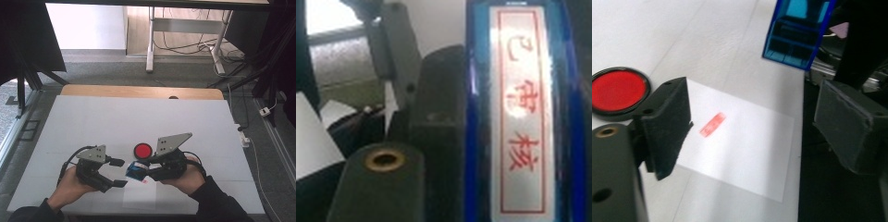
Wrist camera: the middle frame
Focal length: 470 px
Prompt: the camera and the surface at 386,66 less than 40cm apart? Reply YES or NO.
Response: YES

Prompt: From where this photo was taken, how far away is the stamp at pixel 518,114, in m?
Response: 0.084m

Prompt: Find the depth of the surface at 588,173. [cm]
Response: 7.9cm

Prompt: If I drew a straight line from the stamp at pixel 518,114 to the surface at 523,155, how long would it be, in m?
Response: 0.007m

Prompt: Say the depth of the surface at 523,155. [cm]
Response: 8.2cm

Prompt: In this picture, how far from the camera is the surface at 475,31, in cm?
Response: 9.1cm

